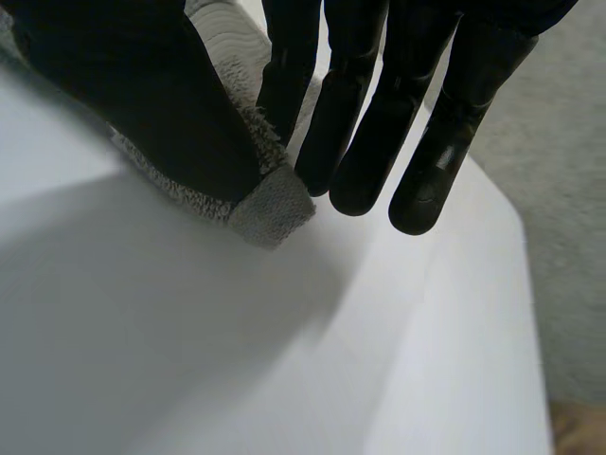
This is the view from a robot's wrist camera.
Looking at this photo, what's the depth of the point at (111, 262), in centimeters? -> The camera is 12.7 cm from the point at (111, 262).
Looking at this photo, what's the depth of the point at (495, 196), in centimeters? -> The camera is 56.7 cm from the point at (495, 196).
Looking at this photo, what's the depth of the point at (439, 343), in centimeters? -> The camera is 23.1 cm from the point at (439, 343).
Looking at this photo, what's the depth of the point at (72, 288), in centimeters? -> The camera is 11.7 cm from the point at (72, 288).
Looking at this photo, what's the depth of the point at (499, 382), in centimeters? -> The camera is 25.9 cm from the point at (499, 382).
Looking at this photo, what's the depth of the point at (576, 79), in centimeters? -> The camera is 51.6 cm from the point at (576, 79).
